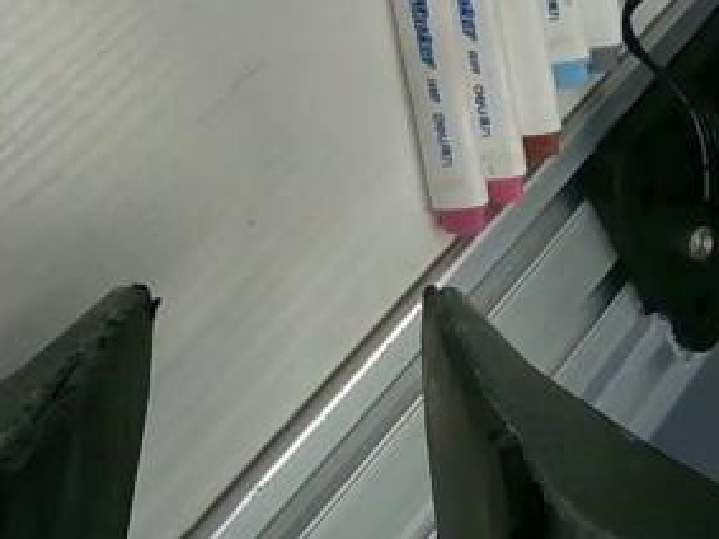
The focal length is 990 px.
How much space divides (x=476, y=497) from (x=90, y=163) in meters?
0.11

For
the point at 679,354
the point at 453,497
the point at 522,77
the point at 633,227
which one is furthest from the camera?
the point at 679,354

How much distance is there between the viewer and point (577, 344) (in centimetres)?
26.6

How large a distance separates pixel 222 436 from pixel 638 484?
0.14 meters

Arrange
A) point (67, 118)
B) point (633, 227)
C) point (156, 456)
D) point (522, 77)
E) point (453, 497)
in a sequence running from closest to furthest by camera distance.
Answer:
point (453, 497)
point (67, 118)
point (156, 456)
point (522, 77)
point (633, 227)

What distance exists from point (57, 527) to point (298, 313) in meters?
0.12

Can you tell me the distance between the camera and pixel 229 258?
0.658 ft

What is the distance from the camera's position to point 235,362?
8.10 inches

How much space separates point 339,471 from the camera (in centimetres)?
22.4

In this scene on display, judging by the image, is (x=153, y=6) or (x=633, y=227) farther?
(x=633, y=227)

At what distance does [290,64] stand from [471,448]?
121 mm

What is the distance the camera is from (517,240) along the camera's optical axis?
0.808 feet

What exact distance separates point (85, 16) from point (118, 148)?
0.082ft

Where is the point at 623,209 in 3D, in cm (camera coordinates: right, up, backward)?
(6.8, 1.6, -25.4)

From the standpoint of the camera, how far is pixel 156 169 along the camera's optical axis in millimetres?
188

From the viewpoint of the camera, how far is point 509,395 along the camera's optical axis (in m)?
0.10

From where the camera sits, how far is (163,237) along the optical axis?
0.627 feet

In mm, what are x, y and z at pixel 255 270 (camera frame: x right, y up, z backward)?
(-21, 0, -205)

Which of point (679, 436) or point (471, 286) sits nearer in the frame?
point (471, 286)

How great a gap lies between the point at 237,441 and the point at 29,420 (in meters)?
0.12

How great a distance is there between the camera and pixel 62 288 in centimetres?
18.1

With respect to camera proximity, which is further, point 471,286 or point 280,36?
point 471,286

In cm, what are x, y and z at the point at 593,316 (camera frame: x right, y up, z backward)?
(6.2, -1.2, -26.8)
